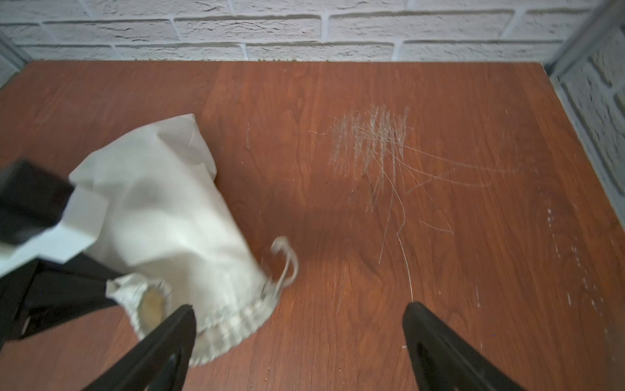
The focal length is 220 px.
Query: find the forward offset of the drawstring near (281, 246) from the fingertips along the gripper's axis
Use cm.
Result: ~16.8 cm
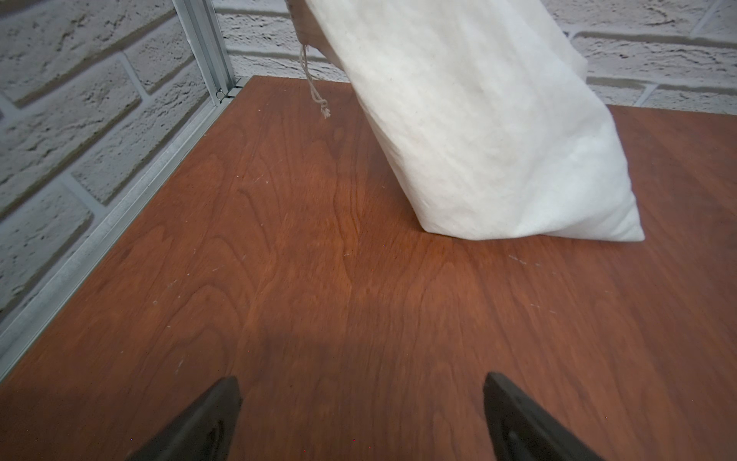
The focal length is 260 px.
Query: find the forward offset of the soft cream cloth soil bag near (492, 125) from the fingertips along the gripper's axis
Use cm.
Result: ~9.9 cm
